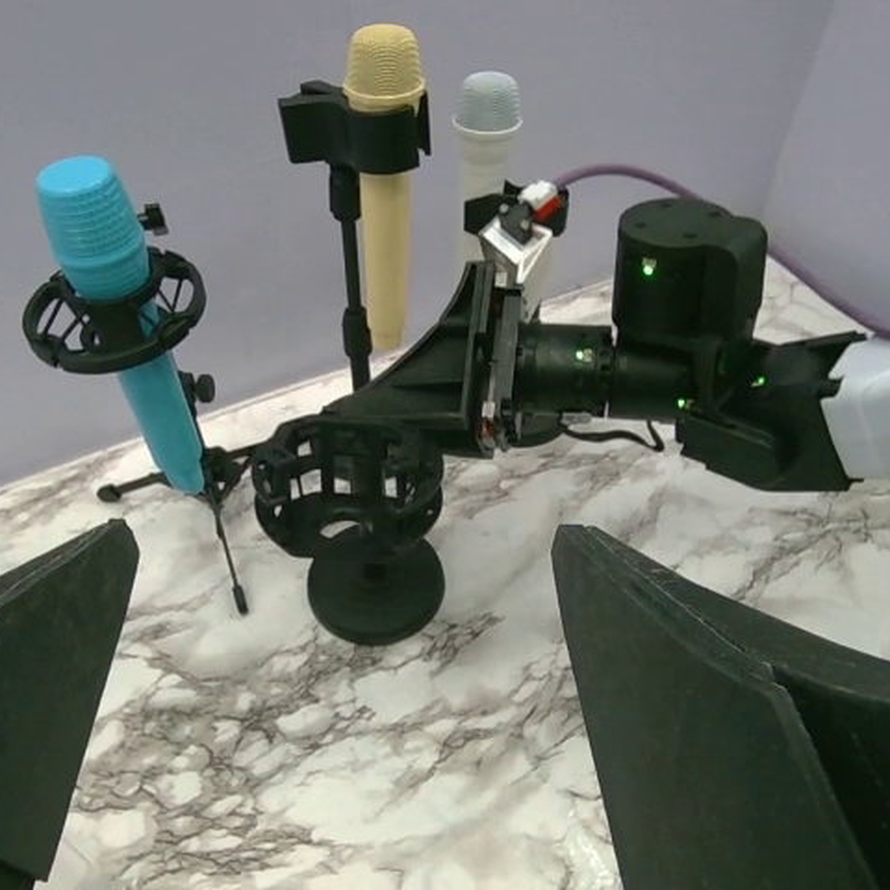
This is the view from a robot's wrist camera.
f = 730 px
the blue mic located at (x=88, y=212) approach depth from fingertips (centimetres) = 22.4
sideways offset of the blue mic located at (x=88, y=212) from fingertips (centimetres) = 13.1 left
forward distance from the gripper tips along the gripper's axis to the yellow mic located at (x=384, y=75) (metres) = 0.370
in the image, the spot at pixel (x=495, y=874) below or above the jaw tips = below
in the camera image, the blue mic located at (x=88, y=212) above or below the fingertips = above
